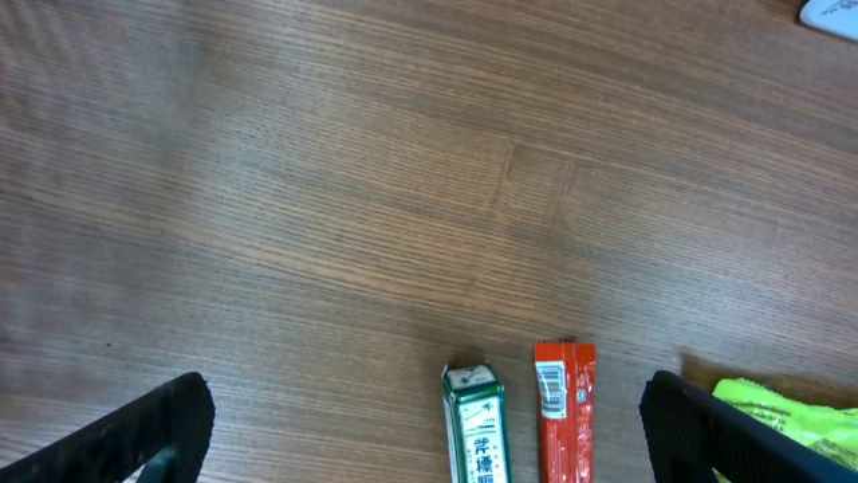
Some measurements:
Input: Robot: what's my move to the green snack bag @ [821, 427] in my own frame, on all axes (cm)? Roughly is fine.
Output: 24 to the right, 14 down, 12 forward
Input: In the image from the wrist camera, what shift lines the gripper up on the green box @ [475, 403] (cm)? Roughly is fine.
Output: 2 to the right, 10 down
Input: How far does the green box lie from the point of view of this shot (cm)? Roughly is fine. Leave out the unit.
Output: 22
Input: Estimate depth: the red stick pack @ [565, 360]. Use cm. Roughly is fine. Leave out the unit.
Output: 25
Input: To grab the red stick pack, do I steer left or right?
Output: right
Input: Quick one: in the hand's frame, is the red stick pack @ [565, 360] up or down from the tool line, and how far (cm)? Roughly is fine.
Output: 10 down
